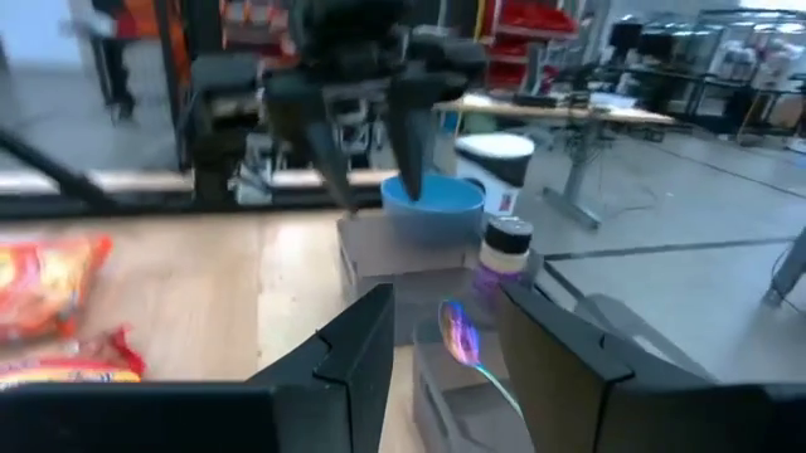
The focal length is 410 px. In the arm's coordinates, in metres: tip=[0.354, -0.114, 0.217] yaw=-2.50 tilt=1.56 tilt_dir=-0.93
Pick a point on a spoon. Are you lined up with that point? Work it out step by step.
Spoon: pixel (460, 334)
Going straight down, the gripper lands: below the image
Gap right in the image: about 0.043 m
Gap up in the image: about 0.178 m
Image right, in the arm's axes = (cos(yaw), sin(yaw)) = (cos(-2.50), sin(-2.50)) = (-0.801, -0.598)
Image up, in the arm's axes = (-sin(yaw), cos(yaw)) = (0.598, -0.801)
Move = gap right * image right + gap up * image up = 0.043 * (-0.801, -0.598) + 0.178 * (0.598, -0.801) = (0.072, -0.168) m
New position = tip + move = (0.354, -0.114) + (0.072, -0.168) = (0.426, -0.282) m
Length of the move = sqrt(0.072^2 + (-0.168)^2) = 0.183 m
Lined up (within 0.02 m)? 0.183 >= 0.02, so no
